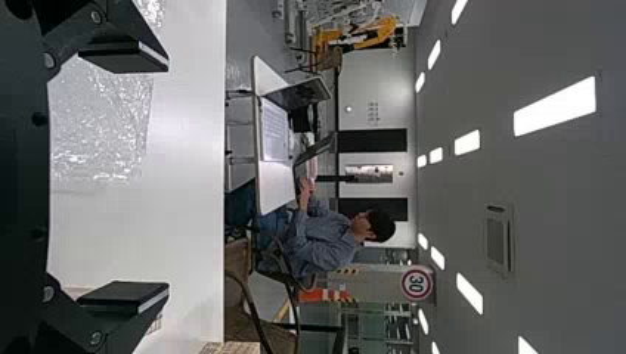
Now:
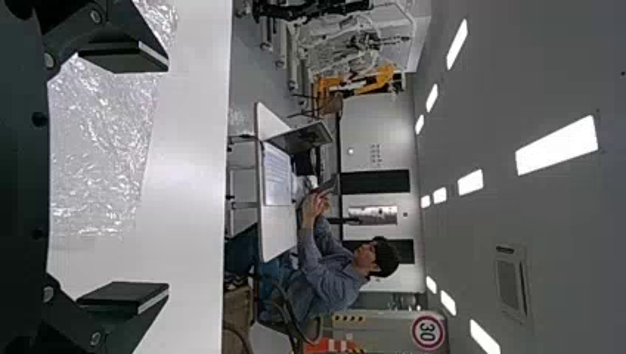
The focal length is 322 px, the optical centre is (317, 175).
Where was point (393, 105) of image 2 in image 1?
[393, 61]
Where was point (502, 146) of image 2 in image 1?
[500, 108]
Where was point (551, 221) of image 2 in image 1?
[542, 182]
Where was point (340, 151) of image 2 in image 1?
[338, 108]
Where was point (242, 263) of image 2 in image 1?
[241, 216]
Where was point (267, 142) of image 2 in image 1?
[265, 97]
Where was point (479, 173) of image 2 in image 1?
[476, 134]
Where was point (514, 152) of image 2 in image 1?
[512, 114]
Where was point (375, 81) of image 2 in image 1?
[376, 36]
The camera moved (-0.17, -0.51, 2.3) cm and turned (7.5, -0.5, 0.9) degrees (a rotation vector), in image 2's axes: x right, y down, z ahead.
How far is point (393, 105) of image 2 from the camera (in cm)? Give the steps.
Match in image 1: (393, 61)
Lens distortion: small
With the camera's turn undone = (393, 61) rotated by (-7.5, 0.5, -0.9) degrees = (392, 105)
Parallax in x = 392 − 393 = -1 px, too small to triangulate
Estimated depth ≈ 677.0 cm
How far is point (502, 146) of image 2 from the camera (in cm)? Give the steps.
Match in image 1: (500, 108)
Lens distortion: small
With the camera's turn undone = (500, 108) rotated by (-7.5, 0.5, -0.9) degrees = (499, 148)
Parallax in x = 499 − 502 = -3 px, too small to triangulate
Estimated depth ≈ 364.5 cm
